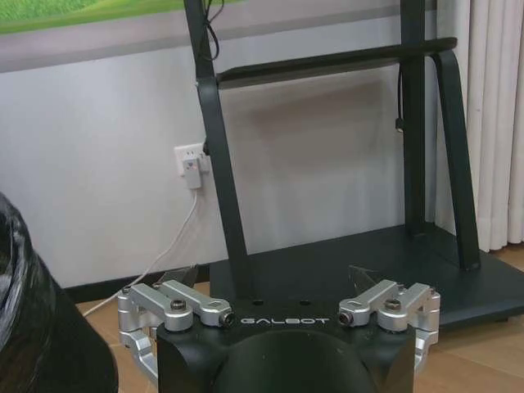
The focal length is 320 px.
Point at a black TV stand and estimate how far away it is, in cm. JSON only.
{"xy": [481, 288], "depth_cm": 66.1}
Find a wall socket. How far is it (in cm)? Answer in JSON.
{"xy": [186, 151], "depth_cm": 90.0}
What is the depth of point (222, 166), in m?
0.645
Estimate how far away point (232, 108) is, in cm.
88.4
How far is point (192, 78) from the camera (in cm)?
85.1
